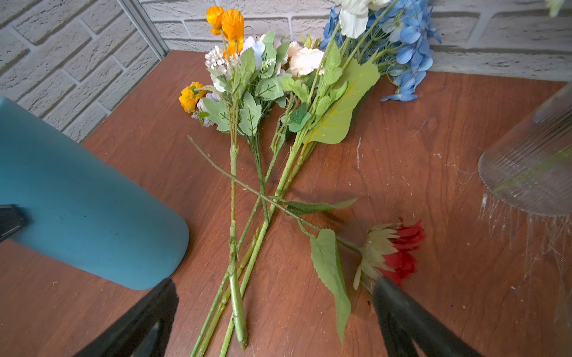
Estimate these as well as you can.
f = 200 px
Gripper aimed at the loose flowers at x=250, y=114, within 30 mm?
No.

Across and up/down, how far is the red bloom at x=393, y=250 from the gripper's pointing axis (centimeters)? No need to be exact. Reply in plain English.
The alignment correction needed for the red bloom at x=393, y=250 in the gripper's frame is 10 cm right and 4 cm down.

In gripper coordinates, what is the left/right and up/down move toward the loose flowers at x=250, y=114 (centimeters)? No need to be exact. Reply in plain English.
The in-plane displacement from the gripper axis to the loose flowers at x=250, y=114 amounts to 4 cm left and 3 cm up.

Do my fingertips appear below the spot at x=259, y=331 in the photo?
No.

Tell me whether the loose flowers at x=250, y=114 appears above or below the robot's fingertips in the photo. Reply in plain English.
In the photo, the loose flowers at x=250, y=114 is above the robot's fingertips.

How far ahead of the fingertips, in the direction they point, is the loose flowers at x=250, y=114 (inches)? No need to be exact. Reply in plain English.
To be level with the loose flowers at x=250, y=114, the gripper must still advance 10 in.

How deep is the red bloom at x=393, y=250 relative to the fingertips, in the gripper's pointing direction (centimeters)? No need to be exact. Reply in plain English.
The forward distance from the fingertips along the approach axis to the red bloom at x=393, y=250 is 6 cm.

